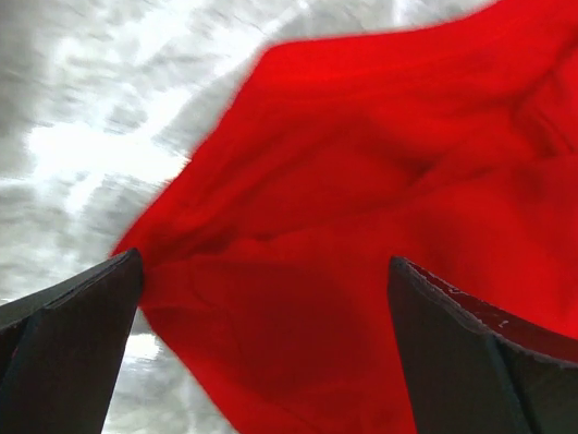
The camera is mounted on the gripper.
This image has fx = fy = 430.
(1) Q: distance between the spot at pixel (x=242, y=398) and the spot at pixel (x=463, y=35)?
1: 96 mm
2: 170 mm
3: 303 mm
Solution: 2
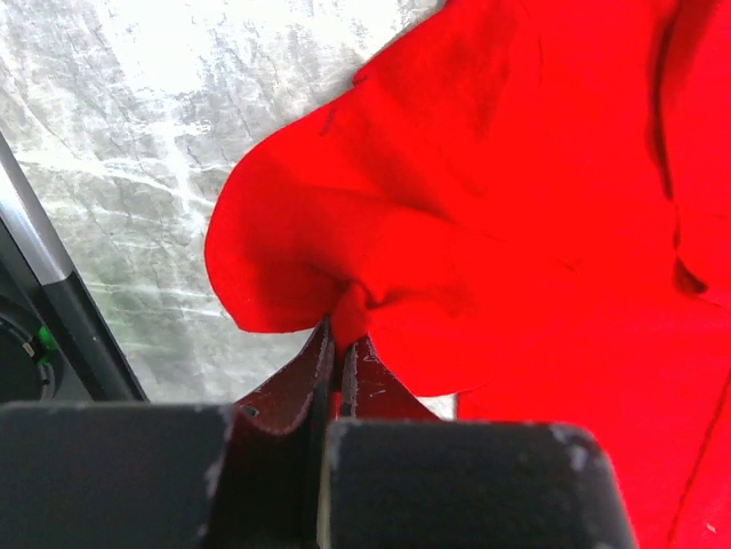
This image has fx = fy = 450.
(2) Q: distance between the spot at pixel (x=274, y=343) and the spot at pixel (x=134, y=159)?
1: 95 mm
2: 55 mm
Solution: 1
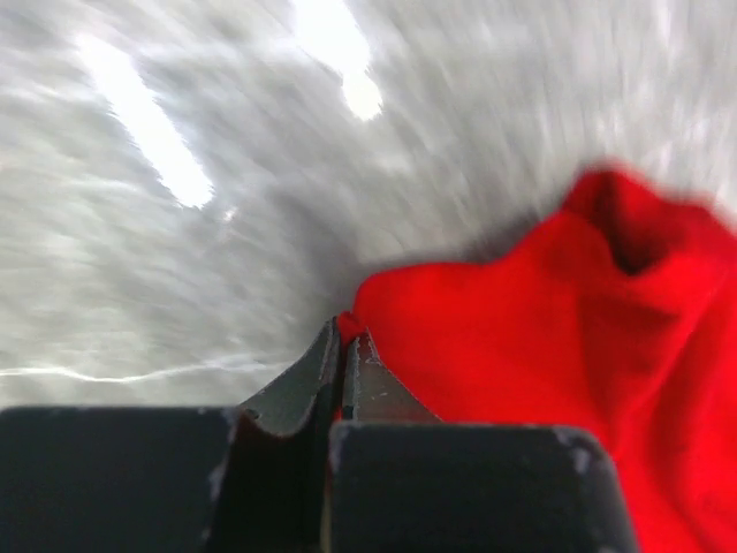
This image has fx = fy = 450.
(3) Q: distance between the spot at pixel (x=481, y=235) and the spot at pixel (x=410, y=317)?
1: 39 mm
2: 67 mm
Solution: 1
